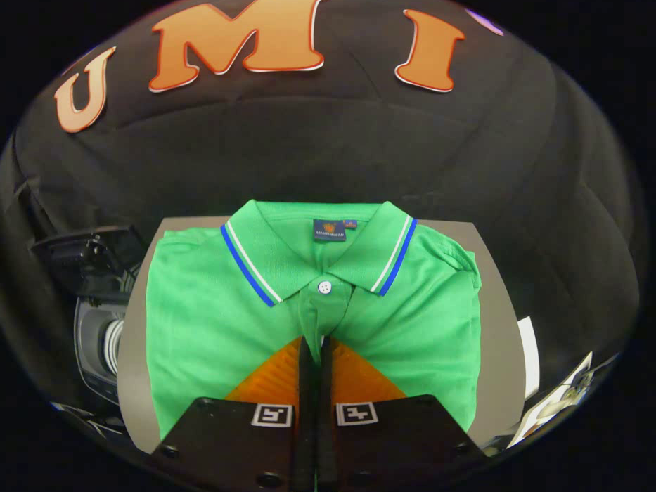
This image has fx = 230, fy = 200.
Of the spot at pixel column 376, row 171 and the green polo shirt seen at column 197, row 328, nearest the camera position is the green polo shirt seen at column 197, row 328.
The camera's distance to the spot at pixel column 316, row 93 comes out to 15.3 inches.
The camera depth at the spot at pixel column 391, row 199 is 27.6 inches.
